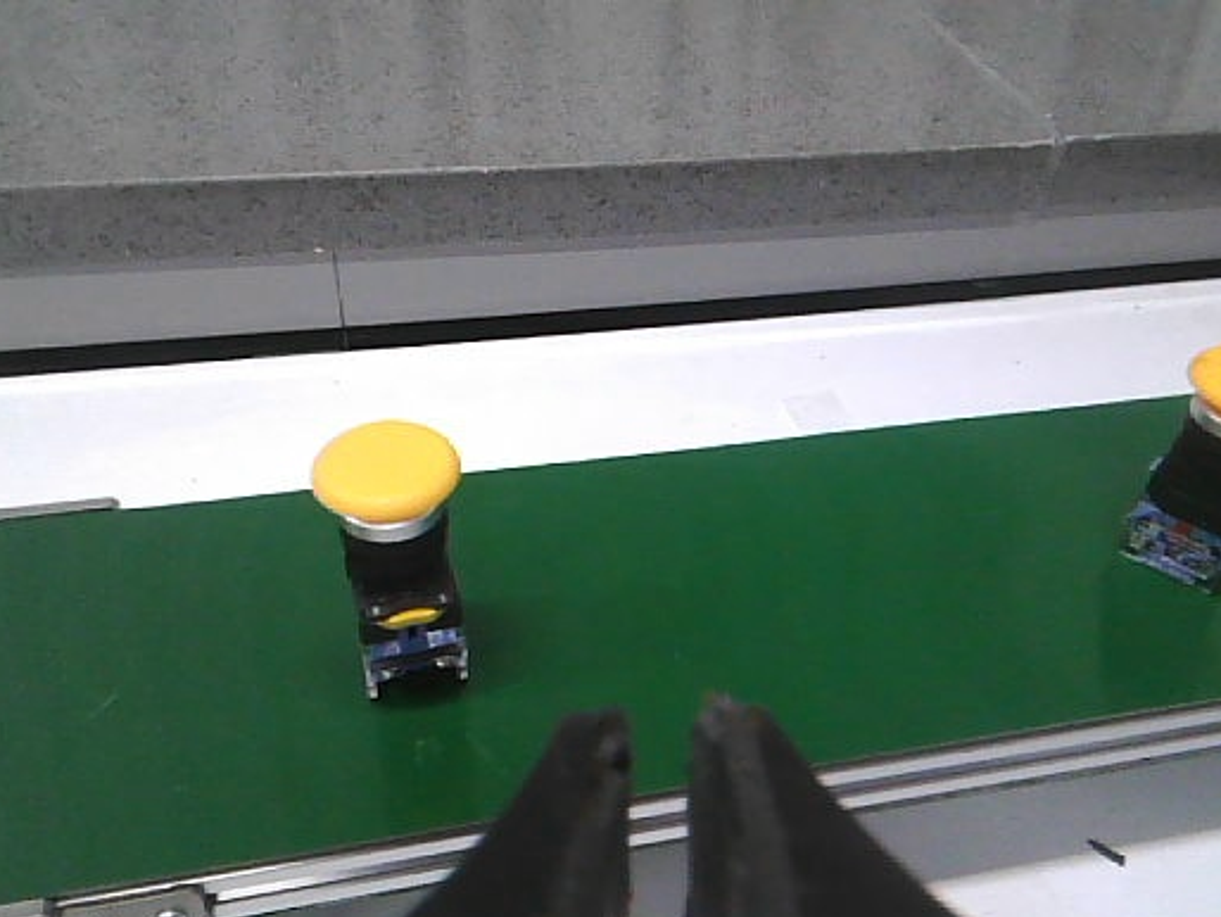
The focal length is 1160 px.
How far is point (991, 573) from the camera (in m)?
0.390
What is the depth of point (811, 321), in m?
0.637
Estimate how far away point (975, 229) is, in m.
0.635
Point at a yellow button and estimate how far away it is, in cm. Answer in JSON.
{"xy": [383, 473], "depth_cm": 30.0}
